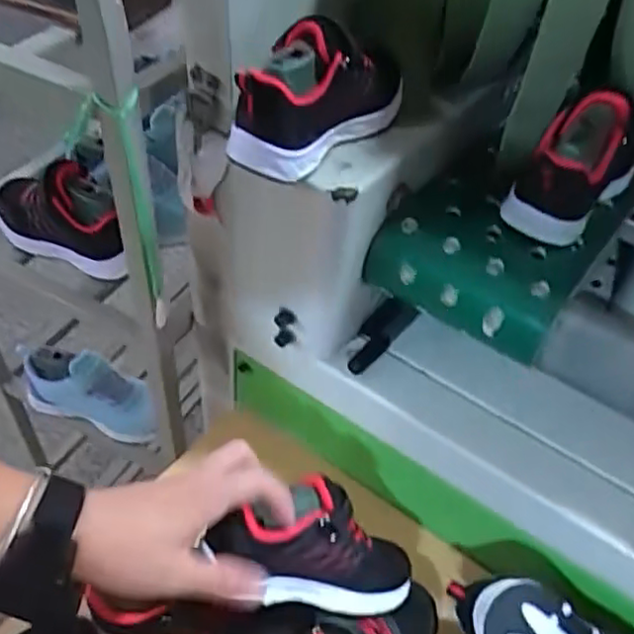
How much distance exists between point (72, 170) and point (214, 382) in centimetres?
24.4

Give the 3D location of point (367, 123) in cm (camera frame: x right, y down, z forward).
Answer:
(3.5, -13.4, 47.0)

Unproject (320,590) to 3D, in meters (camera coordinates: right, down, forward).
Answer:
(0.003, 0.194, 0.467)

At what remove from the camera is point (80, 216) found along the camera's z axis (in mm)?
621

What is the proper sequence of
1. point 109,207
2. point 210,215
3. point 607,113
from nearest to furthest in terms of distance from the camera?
point 607,113 < point 210,215 < point 109,207

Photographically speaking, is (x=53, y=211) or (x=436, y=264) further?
(x=53, y=211)

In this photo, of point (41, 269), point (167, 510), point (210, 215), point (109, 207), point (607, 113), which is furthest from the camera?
point (41, 269)

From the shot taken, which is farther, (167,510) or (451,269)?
(451,269)

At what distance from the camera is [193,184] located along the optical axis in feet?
1.634

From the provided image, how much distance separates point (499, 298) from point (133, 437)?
0.494 metres

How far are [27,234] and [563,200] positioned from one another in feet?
1.622

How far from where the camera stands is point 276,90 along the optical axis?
402 millimetres

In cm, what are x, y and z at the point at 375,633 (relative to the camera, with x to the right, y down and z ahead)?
(4.1, 22.5, 46.8)

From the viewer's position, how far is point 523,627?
1.476ft

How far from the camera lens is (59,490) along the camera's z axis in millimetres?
405

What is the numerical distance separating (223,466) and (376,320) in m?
0.185

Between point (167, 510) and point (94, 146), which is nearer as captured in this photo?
point (167, 510)

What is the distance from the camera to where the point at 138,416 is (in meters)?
0.784

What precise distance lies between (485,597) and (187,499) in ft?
0.722

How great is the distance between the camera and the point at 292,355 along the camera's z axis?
562 mm

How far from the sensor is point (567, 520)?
48.2 centimetres

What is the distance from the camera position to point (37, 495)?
15.43 inches

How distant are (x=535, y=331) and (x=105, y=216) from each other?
38.5cm
